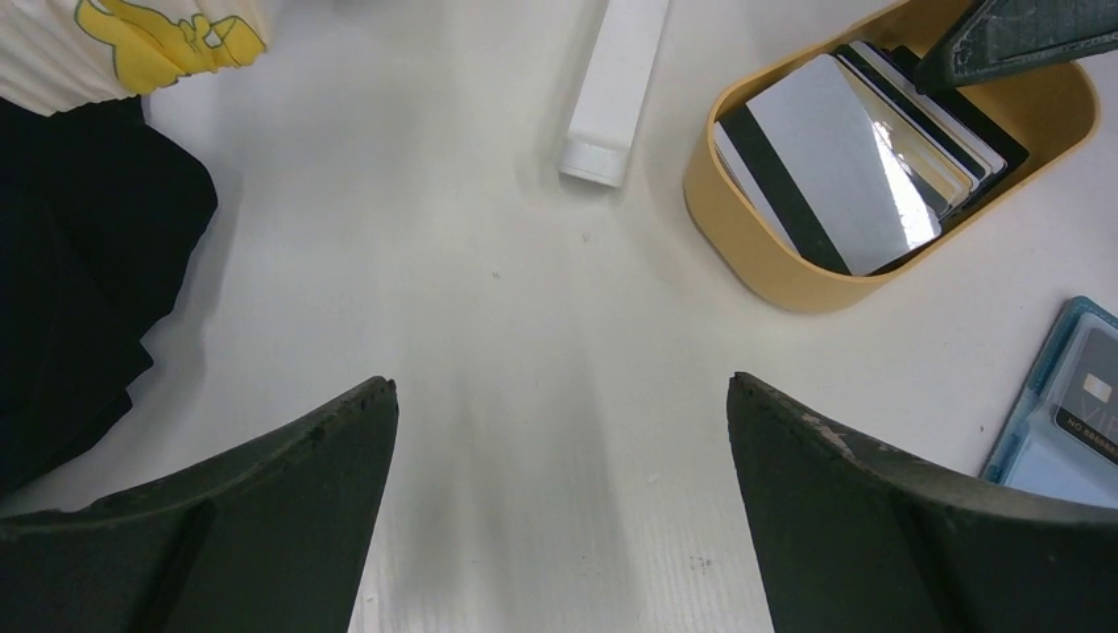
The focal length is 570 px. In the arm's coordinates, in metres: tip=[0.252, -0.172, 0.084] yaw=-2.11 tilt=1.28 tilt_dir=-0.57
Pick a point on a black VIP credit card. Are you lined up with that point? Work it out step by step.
Black VIP credit card: pixel (1088, 402)
Spot straight below the gripper: (543, 443)
Gap right in the picture ≈ 0.226 m
Gap up in the picture ≈ 0.018 m
Picture right, in the arm's axes = (cos(yaw), sin(yaw)) = (cos(-2.11), sin(-2.11)) = (-0.513, -0.858)
Picture up, in the arm's axes = (-sin(yaw), cos(yaw)) = (0.858, -0.513)
Move = gap right × picture right + gap up × picture up = 0.226 × (-0.513, -0.858) + 0.018 × (0.858, -0.513) = (-0.100, -0.203) m
Target = tip + move = (0.252, -0.172) + (-0.100, -0.203) = (0.152, -0.375) m
Length of the move = √((-0.100)² + (-0.203)²) = 0.226 m
Lined up (within 0.02 m)? 0.226 ≥ 0.02, so no
